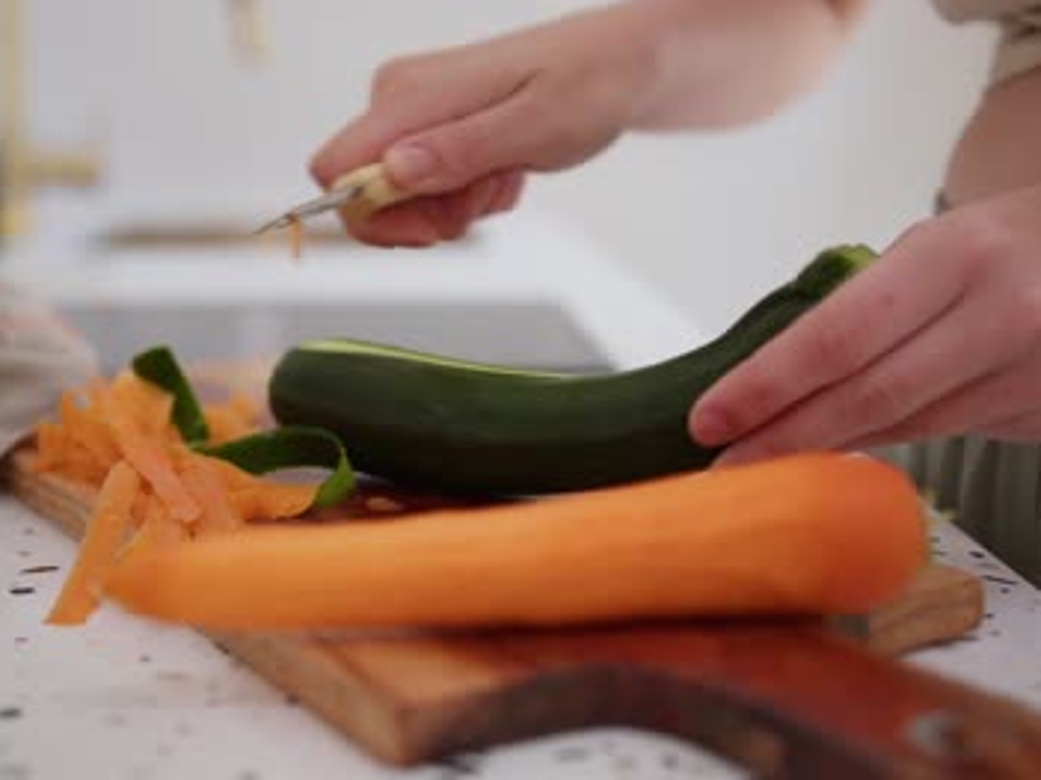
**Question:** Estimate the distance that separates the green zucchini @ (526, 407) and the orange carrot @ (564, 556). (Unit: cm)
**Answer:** The orange carrot @ (564, 556) lies at a distance from the green zucchini @ (526, 407) of about 11.8 centimeters.

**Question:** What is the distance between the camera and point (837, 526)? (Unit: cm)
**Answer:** Along the camera's viewing axis, point (837, 526) is 56.3 centimeters out.

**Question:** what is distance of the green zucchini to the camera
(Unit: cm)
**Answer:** The distance from the camera to the green zucchini is 68.2 centimeters.

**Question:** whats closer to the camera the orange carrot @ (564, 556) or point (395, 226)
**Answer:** Out of the orange carrot @ (564, 556) and point (395, 226), closest to the camera is the orange carrot @ (564, 556).

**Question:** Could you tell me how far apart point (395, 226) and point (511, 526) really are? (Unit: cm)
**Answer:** The distance separating point (395, 226) and point (511, 526) is roughly 24.7 centimeters.

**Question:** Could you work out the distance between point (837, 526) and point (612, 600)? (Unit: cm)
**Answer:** The real-world distance between point (837, 526) and point (612, 600) is approximately 5.8 centimeters.

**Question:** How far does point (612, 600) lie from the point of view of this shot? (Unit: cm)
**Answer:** In this image, the depth of point (612, 600) is roughly 57.3 centimeters.

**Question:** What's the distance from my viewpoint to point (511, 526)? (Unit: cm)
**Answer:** In camera coordinates, point (511, 526) has a depth of 57.8 centimeters.

